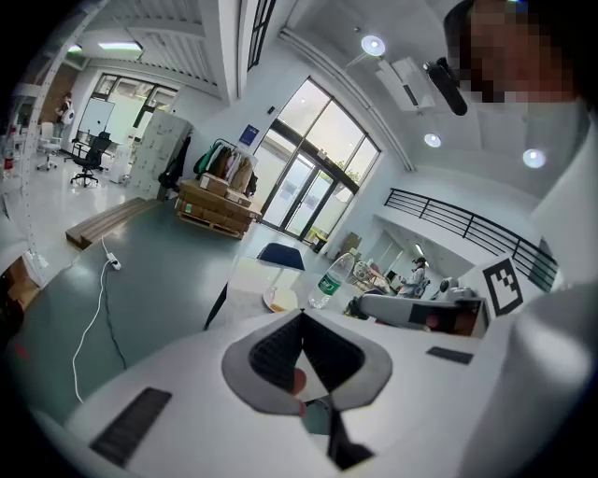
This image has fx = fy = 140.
Query: The surface at (x=221, y=238) is how far from the plate at (x=277, y=300) in m? No need to be exact.
Result: 2.1
Query: camera distance: the surface at (x=176, y=239) less than the plate at (x=277, y=300)? Reply YES or NO.
Result: NO
Query: Estimate depth: the surface at (x=174, y=266). Use m. No need to be exact.
Result: 1.2
Query: Is it the case that the surface at (x=221, y=238) lies farther from the camera than the surface at (x=187, y=255)? Reply YES or NO.
Result: YES
Query: What's the range from the camera to the surface at (x=244, y=300) in m? No need to be exact.
Result: 0.5
Query: Need depth of the surface at (x=178, y=176) from the camera. Use m. No need to be exact.
Result: 2.3
